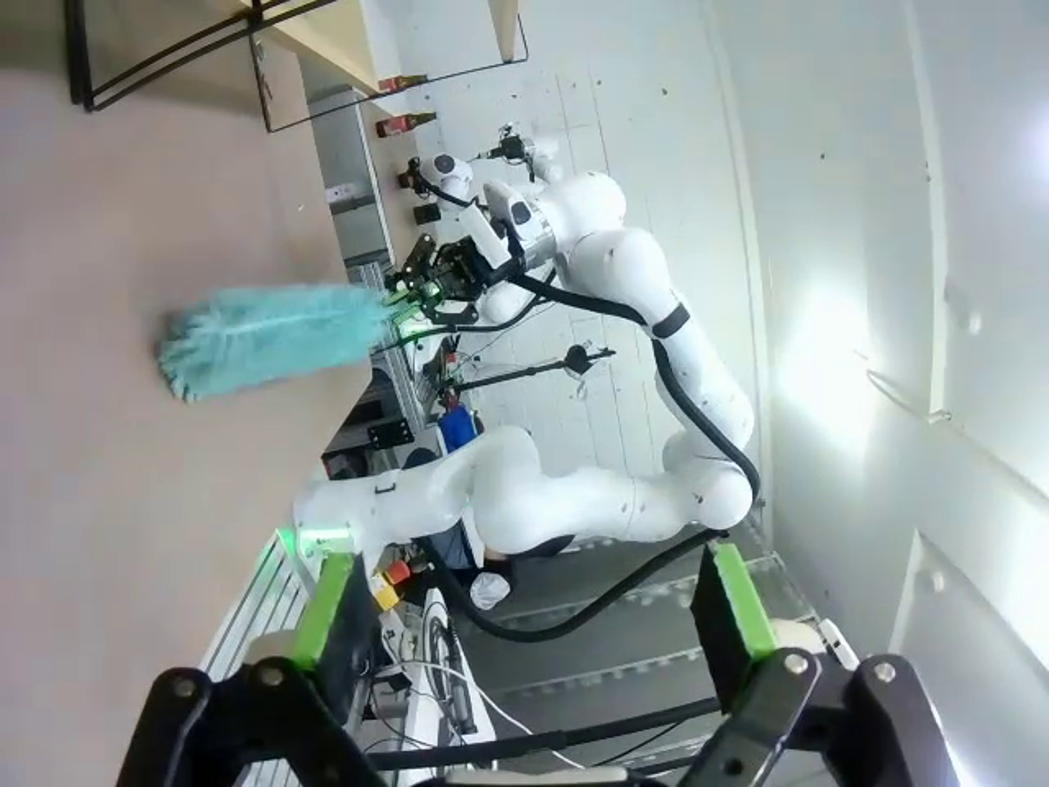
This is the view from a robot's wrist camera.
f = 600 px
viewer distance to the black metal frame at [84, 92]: 31 centimetres
